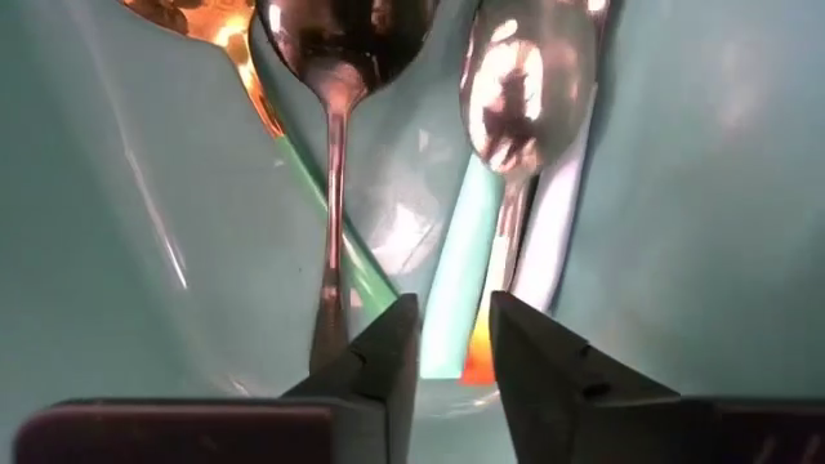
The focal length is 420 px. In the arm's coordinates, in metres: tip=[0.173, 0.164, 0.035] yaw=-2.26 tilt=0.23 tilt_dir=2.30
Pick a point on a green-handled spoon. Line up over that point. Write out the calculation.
Green-handled spoon: pixel (460, 277)
Spot straight below the gripper: (450, 222)
Error right in the picture ≈ 0.004 m
Error up in the picture ≈ -0.019 m
Picture right, in the arm's axes = (cos(yaw), sin(yaw)) = (cos(-2.26), sin(-2.26)) = (-0.636, -0.772)
Picture up, in the arm's axes = (-sin(yaw), cos(yaw)) = (0.772, -0.636)
Move = error right * picture right + error up * picture up = 0.004 * (-0.636, -0.772) + (-0.019) * (0.772, -0.636) = (-0.017, 0.009) m
New position = tip + move = (0.173, 0.164) + (-0.017, 0.009) = (0.156, 0.173) m
Length of the move = sqrt((-0.017)^2 + 0.009^2) = 0.019 m
Lined up before the move (within 0.02 m)? 0.019 < 0.02, so yes
